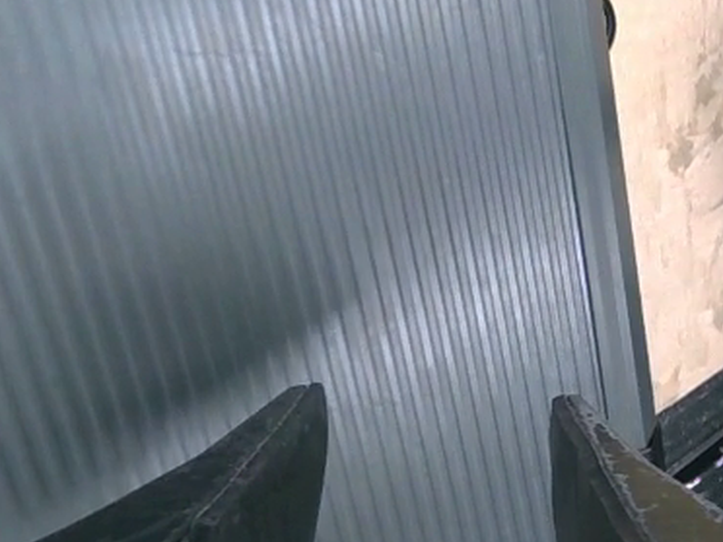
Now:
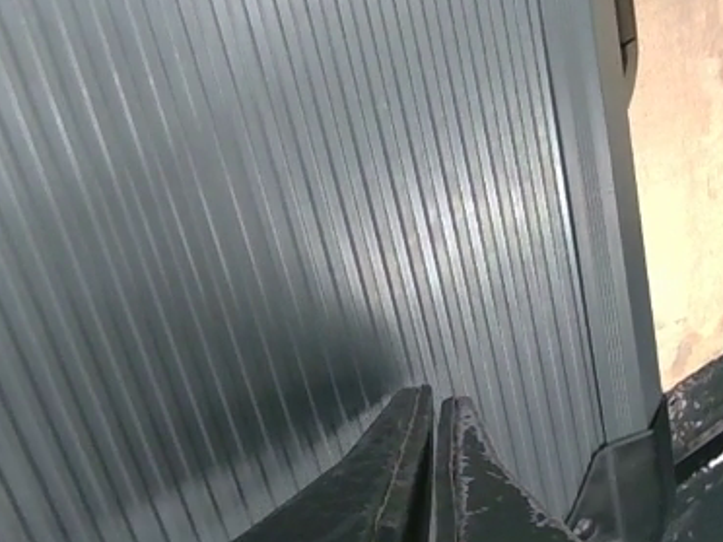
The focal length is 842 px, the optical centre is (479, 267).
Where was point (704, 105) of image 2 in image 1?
[656, 188]
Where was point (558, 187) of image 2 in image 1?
[575, 244]
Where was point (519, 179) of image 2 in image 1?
[540, 237]
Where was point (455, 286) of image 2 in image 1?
[493, 319]
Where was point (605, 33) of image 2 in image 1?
[600, 129]
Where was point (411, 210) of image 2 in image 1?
[462, 259]
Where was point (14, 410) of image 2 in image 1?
[171, 410]
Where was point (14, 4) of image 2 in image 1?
[199, 105]
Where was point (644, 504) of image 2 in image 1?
hidden
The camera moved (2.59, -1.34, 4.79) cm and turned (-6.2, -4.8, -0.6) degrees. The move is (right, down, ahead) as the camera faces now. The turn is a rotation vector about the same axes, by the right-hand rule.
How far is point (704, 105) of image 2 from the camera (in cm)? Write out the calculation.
Match in image 1: (656, 188)
Lens distortion: small
With the camera's turn undone = (656, 188) rotated by (6.2, 4.8, 0.6) degrees = (736, 94)
Disparity in x = 736 - 704 = 32 px
Pixels from centre = 736 - 479 = 257 px
Depth = (focal length * move right - pixels from centre * move ahead) / disparity = (842 * 2.59 - 257 * 4.79) / 32 = (2180.78 - 1231.03) / 32 = 949.75 / 32 = 29.7 cm
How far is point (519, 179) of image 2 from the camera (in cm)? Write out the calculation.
Match in image 1: (540, 237)
Lens distortion: small
With the camera's turn undone = (540, 237) rotated by (6.2, 4.8, 0.6) degrees = (613, 145)
Disparity in x = 613 - 519 = 94 px
Pixels from centre = 613 - 479 = 134 px
Depth = (focal length * move right - pixels from centre * move ahead) / disparity = (842 * 2.59 - 134 * 4.79) / 94 = (2180.78 - 641.86) / 94 = 1538.92 / 94 = 16.4 cm
